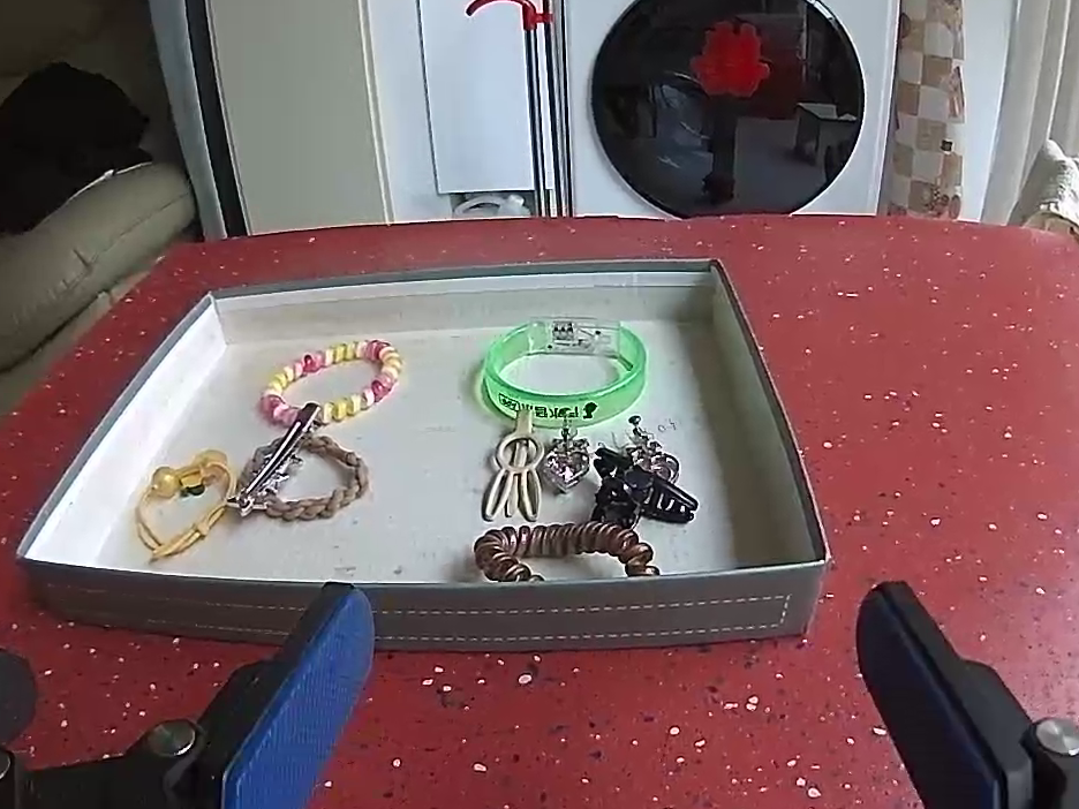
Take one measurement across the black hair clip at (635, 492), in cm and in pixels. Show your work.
Actual span ≈ 3.6 cm
Opposite edges: (600, 483), (696, 508)
Span in pixels = √((696 − 600)² + (508 − 483)²) = 99 px
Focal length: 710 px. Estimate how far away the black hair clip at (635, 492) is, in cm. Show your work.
Distance from the camera = focal length × actual span / span in pixels = 710 × 3.6 / 99 = 25.8 cm
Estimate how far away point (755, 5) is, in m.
1.075
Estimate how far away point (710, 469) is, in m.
0.282
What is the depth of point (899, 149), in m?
1.267
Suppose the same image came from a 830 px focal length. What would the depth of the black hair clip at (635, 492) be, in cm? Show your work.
Distance from the camera = focal length × actual span / span in pixels = 830 × 3.6 / 99 = 30.2 cm
